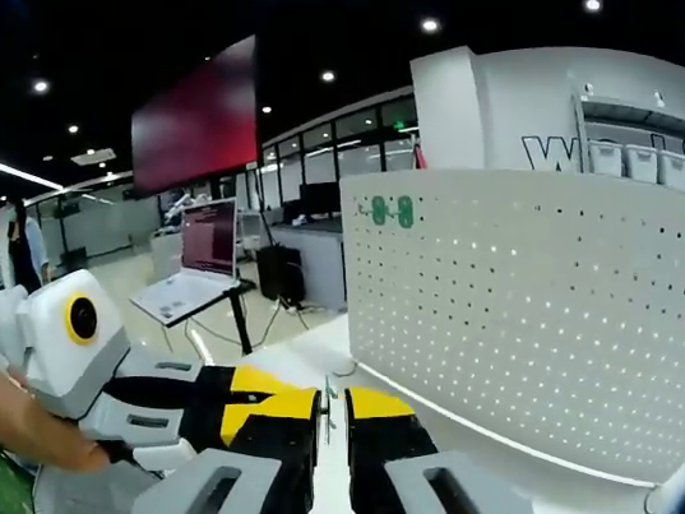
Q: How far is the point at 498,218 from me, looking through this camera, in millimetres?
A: approximately 262 millimetres
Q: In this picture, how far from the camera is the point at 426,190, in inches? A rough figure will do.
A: approximately 13 inches
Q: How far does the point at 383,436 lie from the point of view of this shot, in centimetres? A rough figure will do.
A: approximately 7 centimetres
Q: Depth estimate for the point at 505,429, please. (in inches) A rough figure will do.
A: approximately 11 inches
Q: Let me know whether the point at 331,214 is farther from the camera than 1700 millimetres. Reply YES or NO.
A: YES
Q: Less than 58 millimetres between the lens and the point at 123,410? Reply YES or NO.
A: NO
